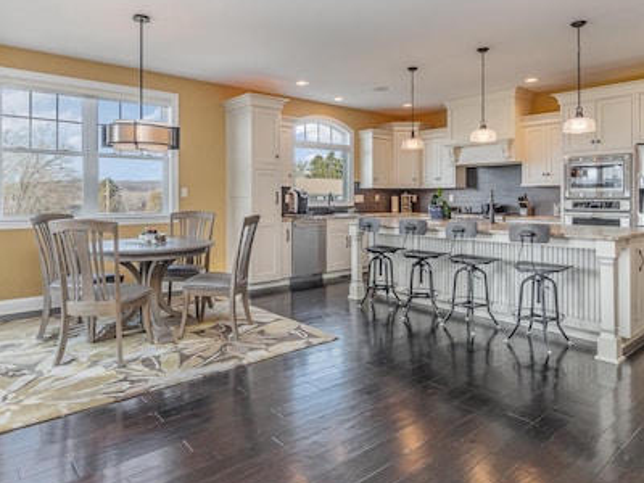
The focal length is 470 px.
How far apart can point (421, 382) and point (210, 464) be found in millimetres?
1416

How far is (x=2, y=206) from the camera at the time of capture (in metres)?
4.86

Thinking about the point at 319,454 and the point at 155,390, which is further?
the point at 155,390

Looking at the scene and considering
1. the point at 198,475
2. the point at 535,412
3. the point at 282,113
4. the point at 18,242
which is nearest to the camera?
the point at 198,475

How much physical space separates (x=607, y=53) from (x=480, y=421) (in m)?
4.17

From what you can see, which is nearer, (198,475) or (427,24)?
(198,475)

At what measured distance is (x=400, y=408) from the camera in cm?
270

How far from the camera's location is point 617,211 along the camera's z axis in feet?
16.5

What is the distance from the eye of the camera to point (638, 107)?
4895mm

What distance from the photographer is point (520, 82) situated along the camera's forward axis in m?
5.88

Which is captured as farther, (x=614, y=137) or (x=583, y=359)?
(x=614, y=137)

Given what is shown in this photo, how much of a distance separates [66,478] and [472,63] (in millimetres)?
5008

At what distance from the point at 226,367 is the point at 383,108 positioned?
5708 millimetres

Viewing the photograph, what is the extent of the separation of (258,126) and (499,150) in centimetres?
343

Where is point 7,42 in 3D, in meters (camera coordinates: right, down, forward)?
(-3.08, -1.97, 4.63)

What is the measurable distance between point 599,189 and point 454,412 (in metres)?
3.88

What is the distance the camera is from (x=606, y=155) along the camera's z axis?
16.9 feet

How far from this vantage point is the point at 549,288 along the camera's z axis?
3988mm

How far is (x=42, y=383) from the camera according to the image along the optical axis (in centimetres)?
312

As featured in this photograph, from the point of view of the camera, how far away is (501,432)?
95.0 inches

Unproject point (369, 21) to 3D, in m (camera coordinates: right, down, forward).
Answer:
(0.42, -1.90, 3.87)

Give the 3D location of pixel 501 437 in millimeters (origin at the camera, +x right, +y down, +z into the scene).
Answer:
(904, 969, 2367)

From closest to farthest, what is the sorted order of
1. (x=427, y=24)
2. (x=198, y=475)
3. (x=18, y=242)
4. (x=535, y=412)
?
(x=198, y=475) → (x=535, y=412) → (x=427, y=24) → (x=18, y=242)
